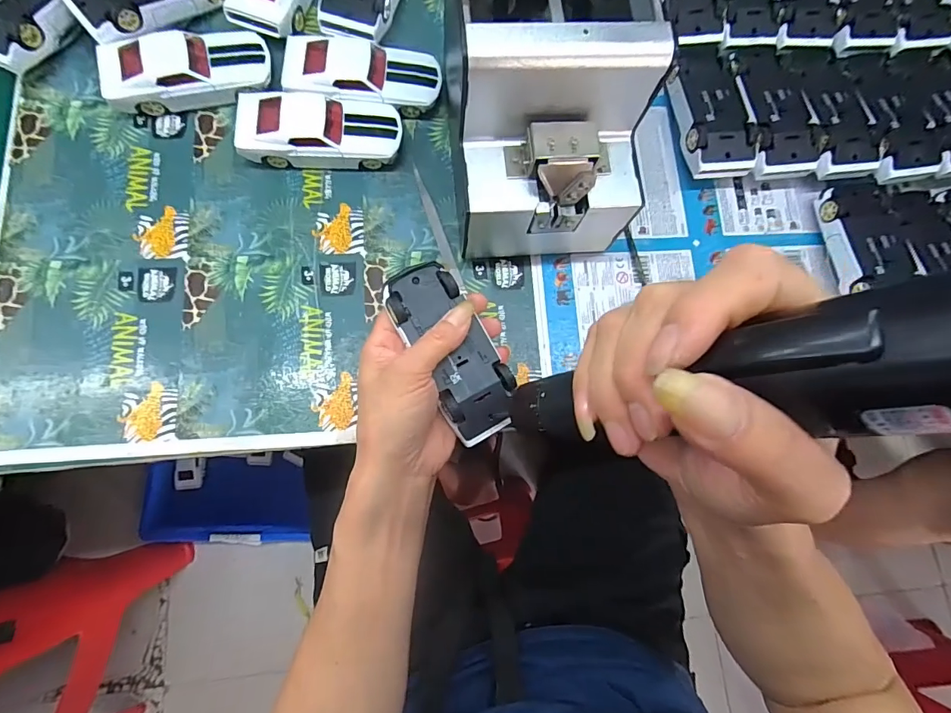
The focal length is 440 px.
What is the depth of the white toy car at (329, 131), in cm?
36.4
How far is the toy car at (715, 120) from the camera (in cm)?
39.3
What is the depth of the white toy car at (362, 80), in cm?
37.6
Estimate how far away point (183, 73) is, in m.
0.346
